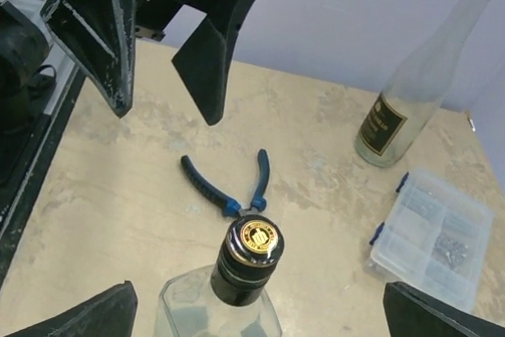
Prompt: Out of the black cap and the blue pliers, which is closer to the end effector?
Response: The black cap

